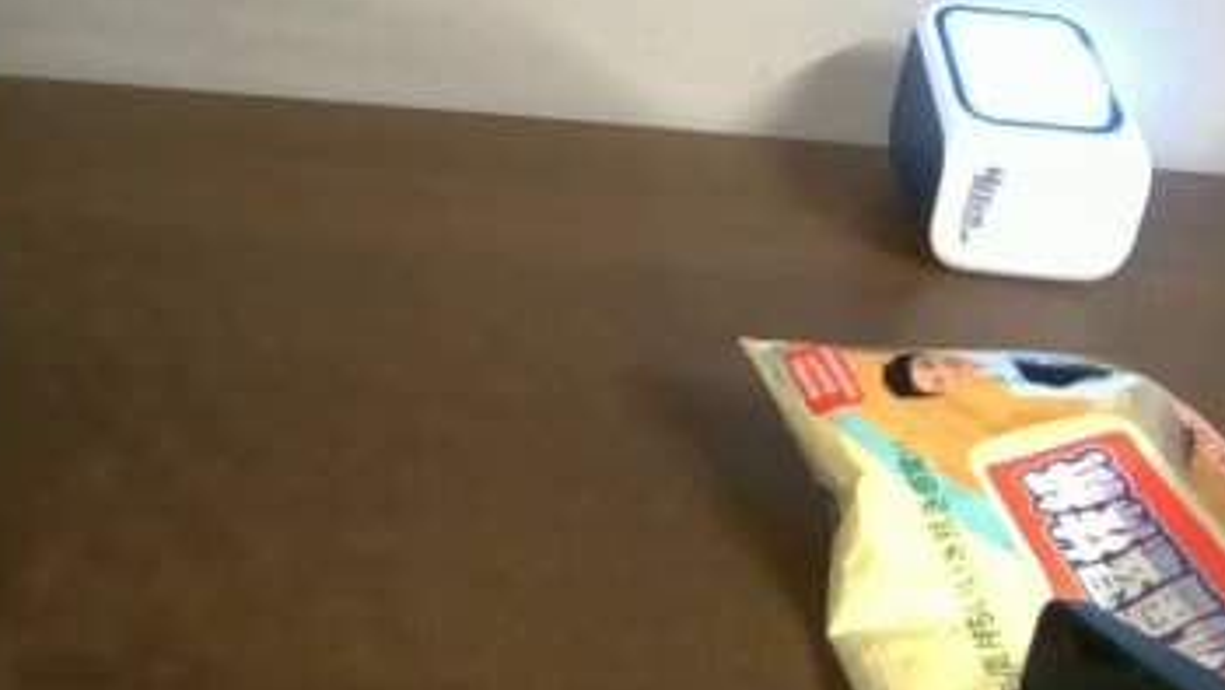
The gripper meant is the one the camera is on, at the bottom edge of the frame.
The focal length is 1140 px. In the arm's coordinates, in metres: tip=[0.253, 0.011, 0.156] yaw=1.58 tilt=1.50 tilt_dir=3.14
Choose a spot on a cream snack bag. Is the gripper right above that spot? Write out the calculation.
Cream snack bag: pixel (1034, 481)
Where the gripper would land: below the image
Error right in the image ≈ 0.165 m
Error up in the image ≈ 0.174 m
Image right, in the arm's axes = (cos(yaw), sin(yaw)) = (cos(1.58), sin(1.58)) = (-0.009, 1.000)
Image up, in the arm's axes = (-sin(yaw), cos(yaw)) = (-1.000, -0.009)
Move = error right × image right + error up × image up = 0.165 × (-0.009, 1.000) + 0.174 × (-1.000, -0.009) = (-0.175, 0.163) m
New position = tip + move = (0.253, 0.011) + (-0.175, 0.163) = (0.078, 0.174) m
Length of the move = √((-0.175)² + 0.163²) = 0.239 m
Lined up (within 0.02 m)? 0.239 ≥ 0.02, so no
